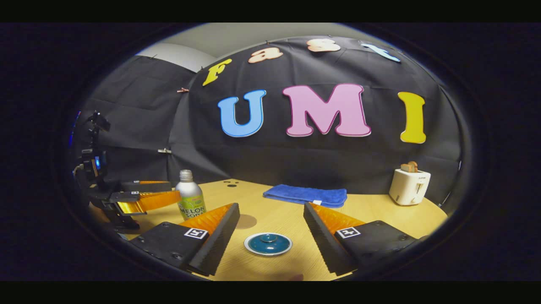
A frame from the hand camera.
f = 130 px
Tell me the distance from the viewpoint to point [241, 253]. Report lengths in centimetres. about 18.1cm
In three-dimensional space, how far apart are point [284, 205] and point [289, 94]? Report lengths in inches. about 20.3in
